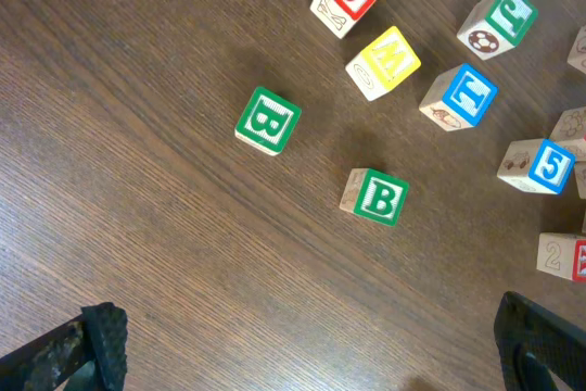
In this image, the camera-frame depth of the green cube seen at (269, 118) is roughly 207 millimeters.
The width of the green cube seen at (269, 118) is 30 millimeters.
